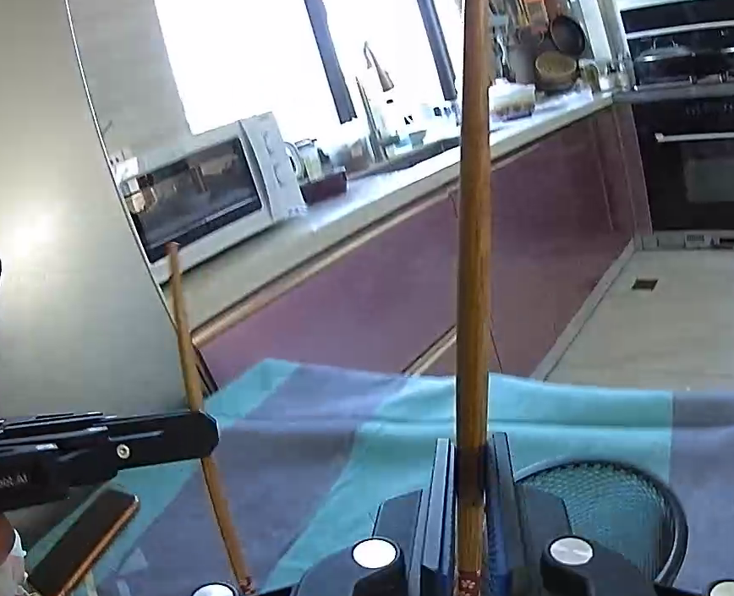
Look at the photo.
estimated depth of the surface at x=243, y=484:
41.6 cm
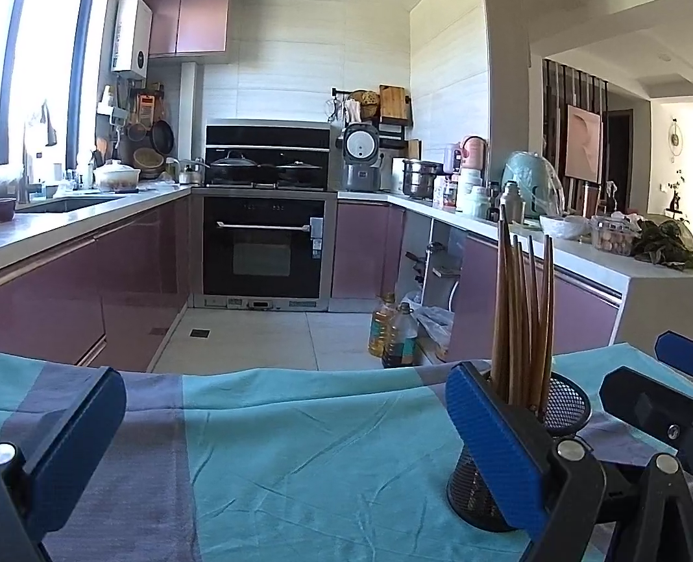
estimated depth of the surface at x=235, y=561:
19.3 cm
